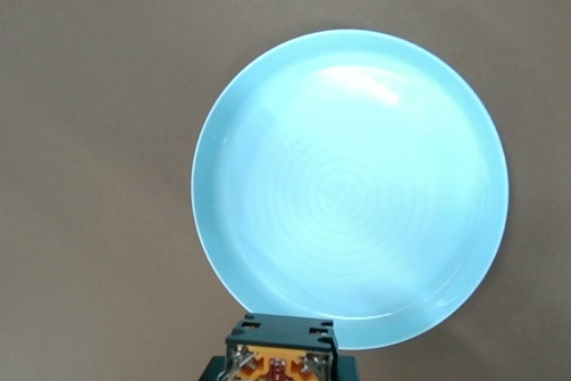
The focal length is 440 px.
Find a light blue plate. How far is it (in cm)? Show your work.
Location: (349, 174)
Endpoints: (203, 126), (498, 244)
Span in the image = √((498 - 203)² + (244 - 126)²) = 318 px
True span ≈ 18.4 cm
Depth = focal length × true span / span in the image = 440 × 18.4 / 318 = 25.5 cm
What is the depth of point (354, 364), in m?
0.153
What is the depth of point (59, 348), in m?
0.355
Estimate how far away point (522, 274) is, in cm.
25.6
